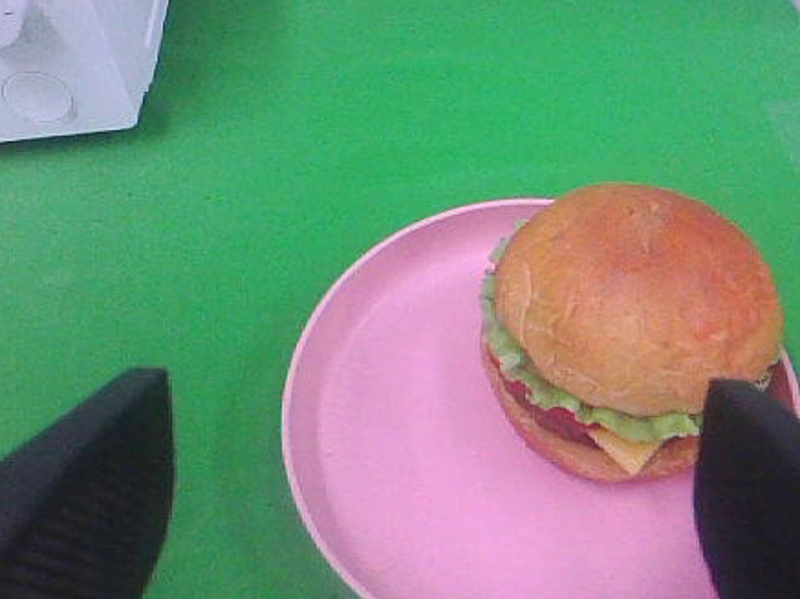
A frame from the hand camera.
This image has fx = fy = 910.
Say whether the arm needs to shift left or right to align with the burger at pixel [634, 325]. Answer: In this image, the burger at pixel [634, 325] sits on the gripper's right.
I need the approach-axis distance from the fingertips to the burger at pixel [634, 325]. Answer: Ignoring sideways offset, the burger at pixel [634, 325] is ahead of the fingertips along the approach axis by 17.0 cm.
